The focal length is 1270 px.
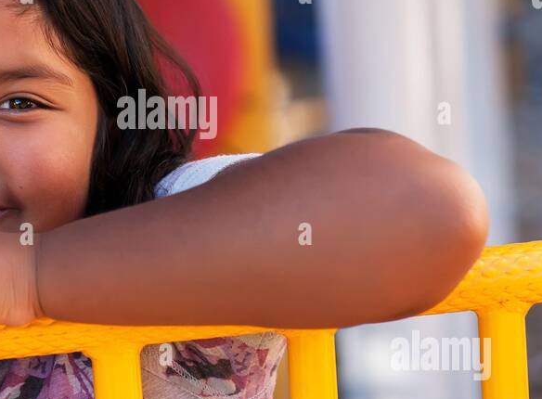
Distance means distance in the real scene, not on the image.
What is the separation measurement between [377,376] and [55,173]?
1386mm

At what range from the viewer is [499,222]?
9.53 ft

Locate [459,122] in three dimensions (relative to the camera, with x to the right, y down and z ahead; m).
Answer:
(0.36, -0.15, 2.45)

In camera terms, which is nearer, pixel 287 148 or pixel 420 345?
pixel 287 148

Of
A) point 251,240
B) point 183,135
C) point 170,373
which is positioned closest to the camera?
point 251,240

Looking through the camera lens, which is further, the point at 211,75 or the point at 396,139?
the point at 211,75

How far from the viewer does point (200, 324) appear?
0.96 m

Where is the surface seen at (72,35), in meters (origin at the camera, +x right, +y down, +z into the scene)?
(-0.19, -0.16, 1.22)

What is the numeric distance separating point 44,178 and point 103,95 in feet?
0.56

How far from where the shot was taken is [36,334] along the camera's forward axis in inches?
38.3

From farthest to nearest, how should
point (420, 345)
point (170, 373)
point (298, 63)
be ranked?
point (298, 63) > point (420, 345) > point (170, 373)

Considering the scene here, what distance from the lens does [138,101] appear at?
131 cm

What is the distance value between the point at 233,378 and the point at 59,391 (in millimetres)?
157

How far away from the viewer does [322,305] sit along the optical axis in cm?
94

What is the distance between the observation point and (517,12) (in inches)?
289

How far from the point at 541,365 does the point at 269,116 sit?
6.03ft

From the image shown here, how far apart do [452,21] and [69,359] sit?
1439 mm

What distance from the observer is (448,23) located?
2.40 metres

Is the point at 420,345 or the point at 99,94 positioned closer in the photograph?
the point at 99,94

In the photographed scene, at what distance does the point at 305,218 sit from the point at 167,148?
41cm

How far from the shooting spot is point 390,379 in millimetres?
2407

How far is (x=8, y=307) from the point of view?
0.94 metres

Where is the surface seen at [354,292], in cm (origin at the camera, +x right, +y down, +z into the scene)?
(6, 7, 94)
